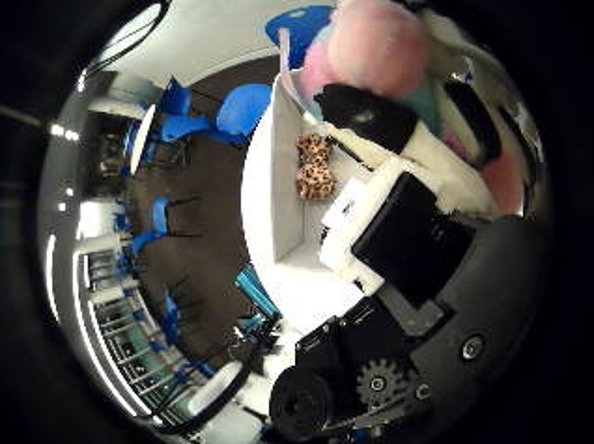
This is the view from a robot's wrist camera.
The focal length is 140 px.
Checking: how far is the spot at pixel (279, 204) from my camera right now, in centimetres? 21.3 centimetres.
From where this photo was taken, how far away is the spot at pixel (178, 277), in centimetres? 202.1 centimetres.
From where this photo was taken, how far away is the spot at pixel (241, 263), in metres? 1.530 metres.
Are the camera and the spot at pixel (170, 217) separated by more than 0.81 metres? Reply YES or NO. YES.
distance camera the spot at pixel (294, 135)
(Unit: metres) 0.263 metres.
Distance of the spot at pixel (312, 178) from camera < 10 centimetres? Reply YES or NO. NO.
